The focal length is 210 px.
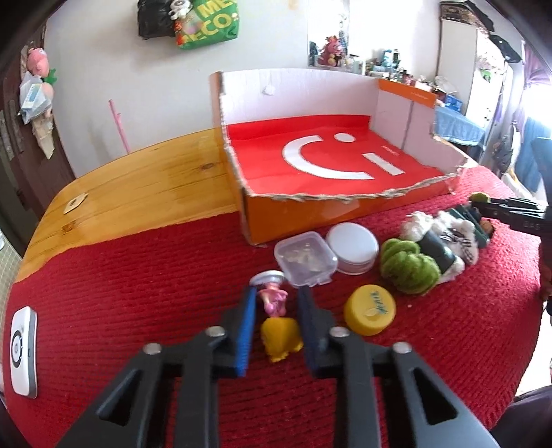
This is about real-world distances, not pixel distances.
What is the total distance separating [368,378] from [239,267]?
0.351 feet

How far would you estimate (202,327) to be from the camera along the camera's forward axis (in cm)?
11.2

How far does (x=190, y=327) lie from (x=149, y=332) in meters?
0.030

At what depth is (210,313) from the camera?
0.119 m

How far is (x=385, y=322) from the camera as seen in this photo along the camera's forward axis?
0.100m

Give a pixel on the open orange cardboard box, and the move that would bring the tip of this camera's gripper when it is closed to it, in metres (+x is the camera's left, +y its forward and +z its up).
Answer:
(310, 206), offset (-0.021, -0.005, 0.054)

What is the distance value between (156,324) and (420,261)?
0.562 ft

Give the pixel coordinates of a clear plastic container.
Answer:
(305, 263)

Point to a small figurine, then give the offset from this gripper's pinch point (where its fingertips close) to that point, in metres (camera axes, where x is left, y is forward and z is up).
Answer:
(276, 320), offset (0.000, -0.029, -0.006)

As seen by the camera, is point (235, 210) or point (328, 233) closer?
point (328, 233)

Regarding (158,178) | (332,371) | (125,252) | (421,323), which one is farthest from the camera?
(158,178)

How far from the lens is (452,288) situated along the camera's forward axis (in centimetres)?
12.0

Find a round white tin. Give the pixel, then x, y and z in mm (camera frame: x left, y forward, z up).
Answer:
[351, 246], at (-51, 136, -5)

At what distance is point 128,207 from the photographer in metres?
0.200

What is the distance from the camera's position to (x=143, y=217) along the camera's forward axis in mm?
186

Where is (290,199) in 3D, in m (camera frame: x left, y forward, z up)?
(-0.008, 0.119, 0.023)

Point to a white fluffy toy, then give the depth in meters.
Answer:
[445, 234], 0.140 meters

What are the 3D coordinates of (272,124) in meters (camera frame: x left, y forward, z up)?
(0.005, 0.277, 0.167)

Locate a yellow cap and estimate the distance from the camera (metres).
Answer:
[371,310], 0.105 metres

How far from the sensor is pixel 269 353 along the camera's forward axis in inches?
3.82

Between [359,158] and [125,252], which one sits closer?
[125,252]

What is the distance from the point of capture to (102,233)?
17.3cm

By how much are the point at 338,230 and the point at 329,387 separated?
0.339 ft
